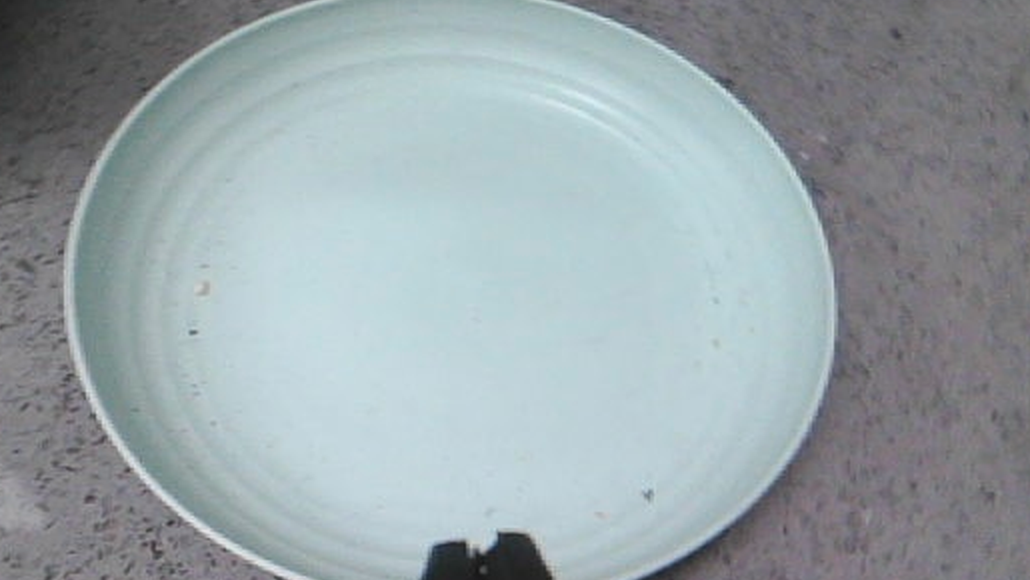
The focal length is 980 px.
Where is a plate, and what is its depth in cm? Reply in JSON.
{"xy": [445, 289], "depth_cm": 28.2}
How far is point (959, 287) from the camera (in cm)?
30.4
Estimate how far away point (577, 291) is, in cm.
28.5
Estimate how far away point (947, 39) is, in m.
0.364
